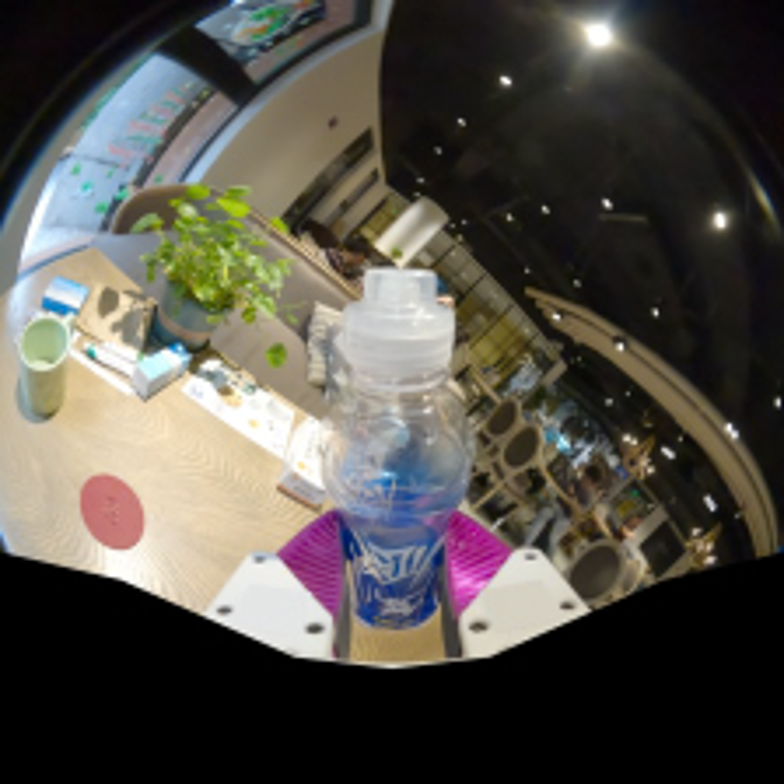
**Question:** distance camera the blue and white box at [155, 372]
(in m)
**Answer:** roughly 0.339 m

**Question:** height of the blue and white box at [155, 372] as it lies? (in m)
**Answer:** roughly 0.043 m

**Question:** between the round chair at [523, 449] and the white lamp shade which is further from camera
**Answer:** the white lamp shade

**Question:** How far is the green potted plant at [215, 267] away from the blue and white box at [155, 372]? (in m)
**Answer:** roughly 0.181 m

